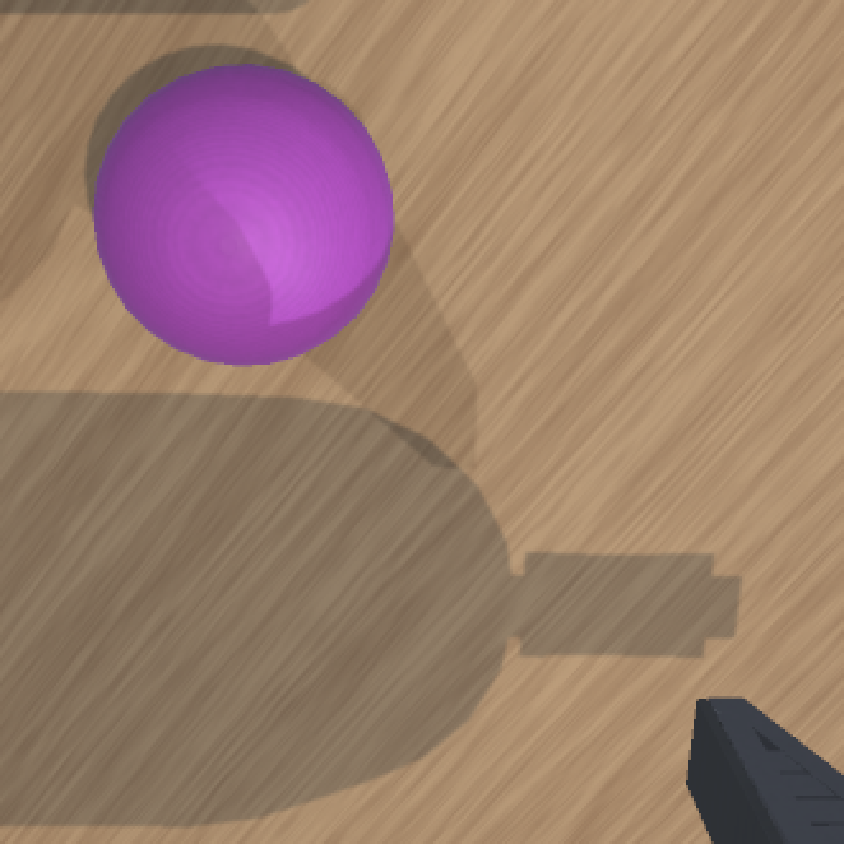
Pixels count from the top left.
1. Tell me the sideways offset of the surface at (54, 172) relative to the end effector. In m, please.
Left: 0.034 m
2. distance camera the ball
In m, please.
0.101 m
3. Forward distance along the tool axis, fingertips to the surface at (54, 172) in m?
0.035 m
